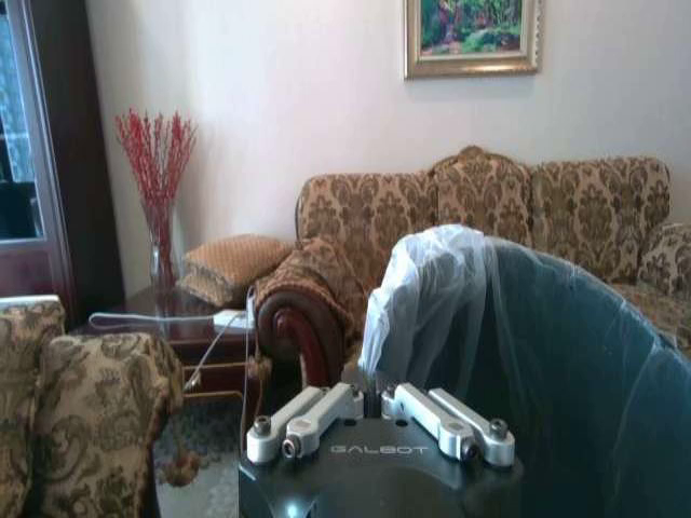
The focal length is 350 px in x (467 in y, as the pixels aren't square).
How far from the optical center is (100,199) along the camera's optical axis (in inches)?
80.57

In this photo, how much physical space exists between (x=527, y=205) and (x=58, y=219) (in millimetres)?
2485

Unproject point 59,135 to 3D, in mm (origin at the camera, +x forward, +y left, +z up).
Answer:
(1774, 1476, 476)

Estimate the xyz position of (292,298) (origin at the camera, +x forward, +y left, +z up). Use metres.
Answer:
(1.325, 0.217, -0.108)

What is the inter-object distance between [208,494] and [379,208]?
1.30 meters

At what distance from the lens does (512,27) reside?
7.011 ft

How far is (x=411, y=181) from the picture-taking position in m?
1.96

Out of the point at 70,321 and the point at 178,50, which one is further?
the point at 178,50

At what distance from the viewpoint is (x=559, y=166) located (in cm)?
198.9

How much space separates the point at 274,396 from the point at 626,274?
1.95 m

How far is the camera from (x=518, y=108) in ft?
7.23

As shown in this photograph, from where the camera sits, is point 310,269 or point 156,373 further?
point 310,269

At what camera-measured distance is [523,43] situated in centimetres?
215.1

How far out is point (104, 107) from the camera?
6.886 feet

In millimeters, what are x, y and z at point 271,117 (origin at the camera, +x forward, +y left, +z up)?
(2145, 478, 659)

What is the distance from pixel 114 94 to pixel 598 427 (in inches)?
101.28

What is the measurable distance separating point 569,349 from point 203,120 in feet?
7.38

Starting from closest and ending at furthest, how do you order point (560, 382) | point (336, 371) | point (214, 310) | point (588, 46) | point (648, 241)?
point (560, 382)
point (336, 371)
point (214, 310)
point (648, 241)
point (588, 46)

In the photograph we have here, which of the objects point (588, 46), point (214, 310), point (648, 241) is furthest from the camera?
point (588, 46)

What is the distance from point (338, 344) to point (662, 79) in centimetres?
244.7

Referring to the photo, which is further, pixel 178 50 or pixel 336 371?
pixel 178 50

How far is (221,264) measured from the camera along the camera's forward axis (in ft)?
5.56

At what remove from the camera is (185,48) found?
2.08 meters
